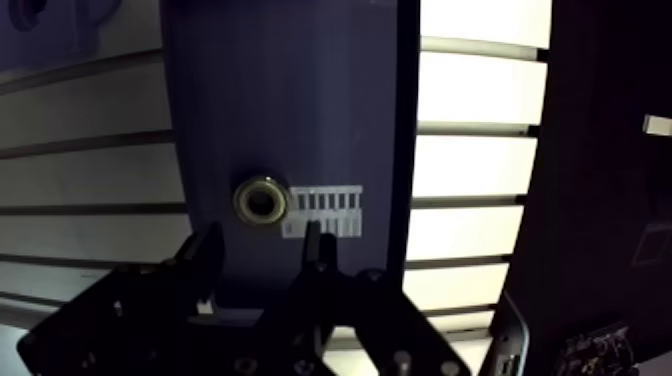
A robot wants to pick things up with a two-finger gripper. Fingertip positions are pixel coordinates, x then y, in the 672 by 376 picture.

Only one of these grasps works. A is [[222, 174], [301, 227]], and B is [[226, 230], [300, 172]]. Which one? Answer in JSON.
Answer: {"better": "A", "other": "slips"}

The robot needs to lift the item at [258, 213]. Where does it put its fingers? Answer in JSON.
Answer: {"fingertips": [[208, 166], [315, 234]]}

